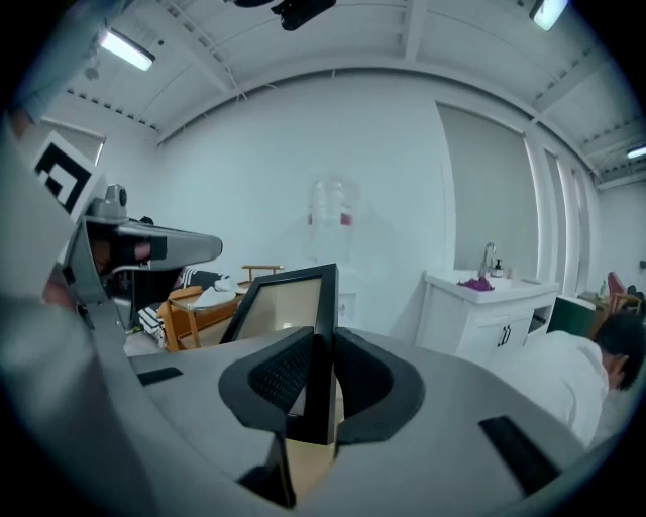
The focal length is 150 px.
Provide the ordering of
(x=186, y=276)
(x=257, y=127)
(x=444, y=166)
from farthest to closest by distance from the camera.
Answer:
(x=186, y=276), (x=257, y=127), (x=444, y=166)

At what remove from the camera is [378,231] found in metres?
1.05

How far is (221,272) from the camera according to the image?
4.485 feet

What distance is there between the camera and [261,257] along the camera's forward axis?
1257mm

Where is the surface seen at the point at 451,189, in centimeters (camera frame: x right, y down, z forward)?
(97.9, -49.1, 91.2)

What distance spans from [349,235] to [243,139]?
5.011ft

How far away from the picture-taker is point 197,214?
1.42 metres

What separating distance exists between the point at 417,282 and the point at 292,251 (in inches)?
38.62

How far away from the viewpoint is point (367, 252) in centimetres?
106.7

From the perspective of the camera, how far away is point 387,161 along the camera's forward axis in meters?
1.00

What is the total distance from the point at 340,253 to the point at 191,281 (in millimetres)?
1656

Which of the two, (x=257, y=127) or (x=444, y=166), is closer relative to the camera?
(x=444, y=166)

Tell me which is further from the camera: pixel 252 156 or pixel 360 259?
pixel 252 156

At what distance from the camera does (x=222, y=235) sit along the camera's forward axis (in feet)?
4.41

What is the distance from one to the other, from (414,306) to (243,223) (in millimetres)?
1584

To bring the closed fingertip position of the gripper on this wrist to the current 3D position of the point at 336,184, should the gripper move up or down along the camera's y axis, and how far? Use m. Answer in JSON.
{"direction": "up", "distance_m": 0.418}

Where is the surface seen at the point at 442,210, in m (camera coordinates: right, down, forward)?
(0.879, -0.317, 0.940)

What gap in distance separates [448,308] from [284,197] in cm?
138.4

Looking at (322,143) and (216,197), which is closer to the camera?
(322,143)

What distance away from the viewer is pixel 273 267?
3.736ft

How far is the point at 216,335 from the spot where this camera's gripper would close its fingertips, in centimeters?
95.1

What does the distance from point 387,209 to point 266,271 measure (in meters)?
1.06

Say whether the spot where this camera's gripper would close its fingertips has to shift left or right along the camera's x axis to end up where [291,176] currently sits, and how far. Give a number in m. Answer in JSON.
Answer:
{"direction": "left", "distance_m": 0.265}

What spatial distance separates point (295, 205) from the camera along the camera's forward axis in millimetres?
1172

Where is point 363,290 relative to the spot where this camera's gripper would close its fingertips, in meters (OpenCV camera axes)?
(0.300, 0.220, 0.975)

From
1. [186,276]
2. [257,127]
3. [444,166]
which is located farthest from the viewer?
[186,276]

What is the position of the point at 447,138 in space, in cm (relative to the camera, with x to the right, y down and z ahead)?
(106.2, -98.4, 89.9)
